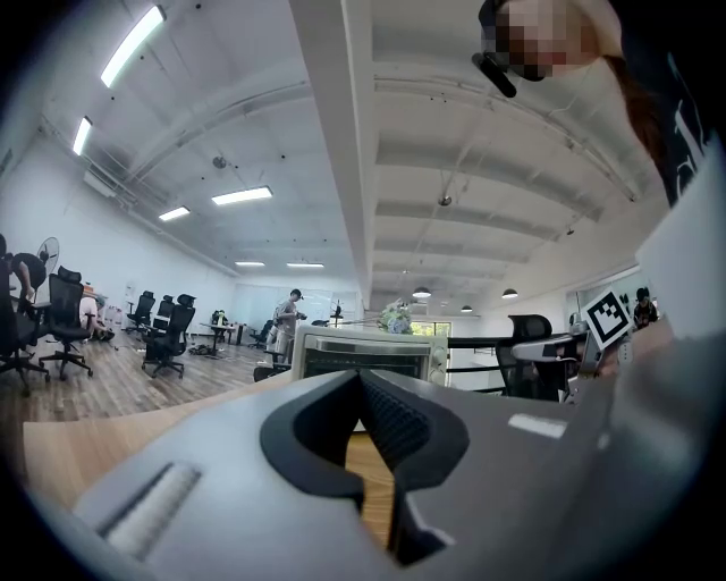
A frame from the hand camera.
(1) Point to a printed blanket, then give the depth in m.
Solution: no printed blanket in view
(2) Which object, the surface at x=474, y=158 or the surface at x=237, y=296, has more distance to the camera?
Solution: the surface at x=237, y=296
